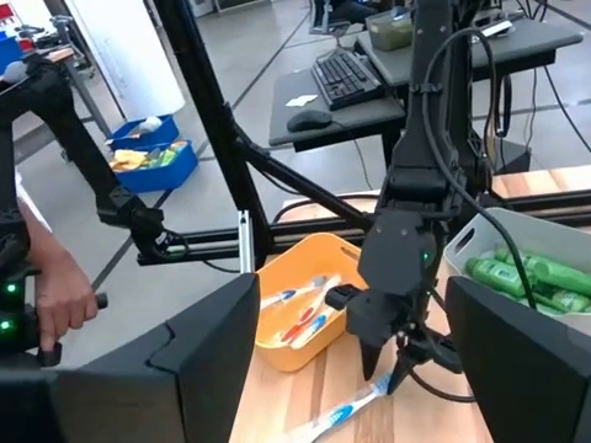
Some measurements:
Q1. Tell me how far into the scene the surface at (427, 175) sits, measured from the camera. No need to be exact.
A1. 40 cm

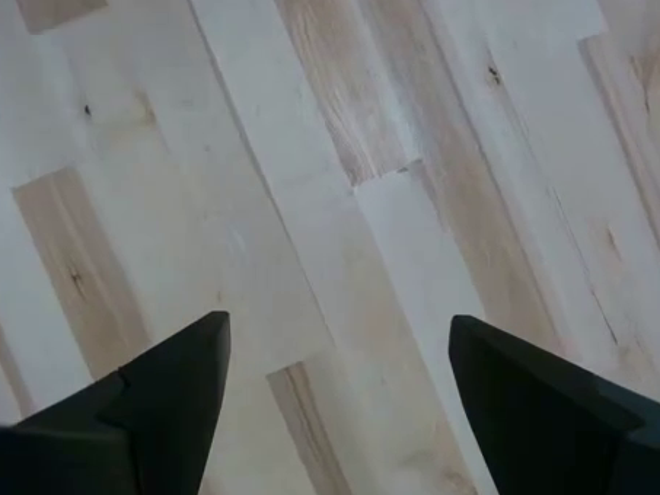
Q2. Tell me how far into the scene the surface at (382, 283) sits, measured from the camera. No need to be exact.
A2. 27 cm

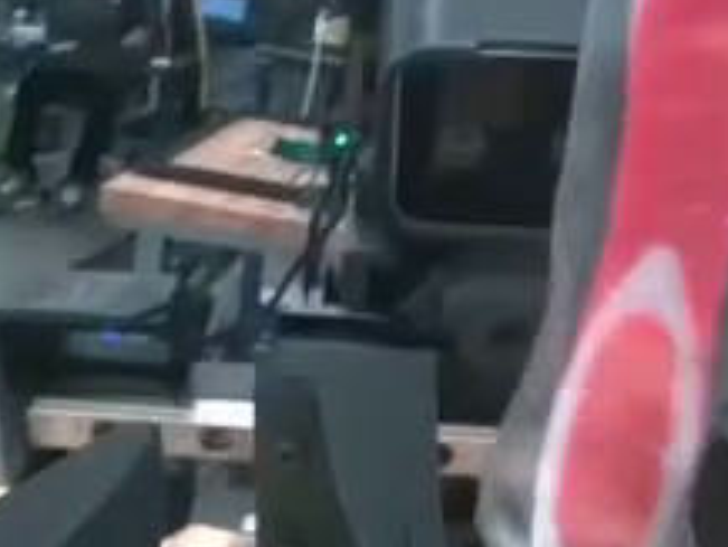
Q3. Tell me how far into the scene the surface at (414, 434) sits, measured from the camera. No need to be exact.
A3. 17 cm

